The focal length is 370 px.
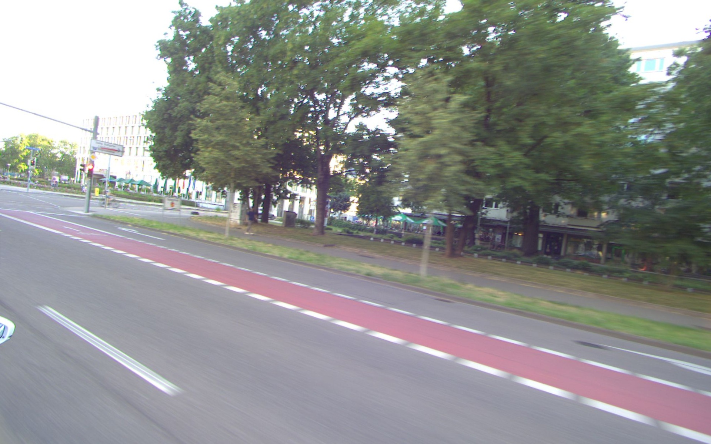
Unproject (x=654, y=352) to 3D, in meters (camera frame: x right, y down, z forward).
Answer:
(5.85, 2.28, 7.19)

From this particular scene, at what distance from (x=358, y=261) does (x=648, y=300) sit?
34.3 feet

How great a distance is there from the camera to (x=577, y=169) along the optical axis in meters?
14.4

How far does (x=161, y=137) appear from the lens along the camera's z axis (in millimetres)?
23919

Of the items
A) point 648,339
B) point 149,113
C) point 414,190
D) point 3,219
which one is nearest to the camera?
point 648,339

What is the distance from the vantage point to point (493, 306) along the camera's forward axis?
9.46 meters

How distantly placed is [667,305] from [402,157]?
1021 centimetres

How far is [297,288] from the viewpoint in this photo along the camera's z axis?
8535 mm

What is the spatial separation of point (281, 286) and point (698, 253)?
48.5 feet

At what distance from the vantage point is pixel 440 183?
1083cm

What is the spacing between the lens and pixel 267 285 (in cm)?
835

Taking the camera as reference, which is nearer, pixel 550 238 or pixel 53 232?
pixel 53 232

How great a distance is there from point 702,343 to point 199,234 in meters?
19.0

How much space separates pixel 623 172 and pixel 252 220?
20254mm

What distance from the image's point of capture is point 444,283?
11738 millimetres

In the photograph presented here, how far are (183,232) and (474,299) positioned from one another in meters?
15.0

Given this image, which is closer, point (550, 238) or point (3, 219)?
point (3, 219)

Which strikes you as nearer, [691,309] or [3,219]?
[691,309]

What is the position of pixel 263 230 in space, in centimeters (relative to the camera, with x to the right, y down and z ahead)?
(-619, -10, 2425)

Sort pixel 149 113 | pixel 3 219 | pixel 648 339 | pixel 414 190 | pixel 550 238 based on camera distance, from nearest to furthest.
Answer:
pixel 648 339
pixel 414 190
pixel 3 219
pixel 149 113
pixel 550 238

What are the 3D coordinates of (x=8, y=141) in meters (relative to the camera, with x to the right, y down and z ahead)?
(-40.32, -10.10, 42.25)

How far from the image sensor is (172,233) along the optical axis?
17.6 m

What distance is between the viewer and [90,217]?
2244cm
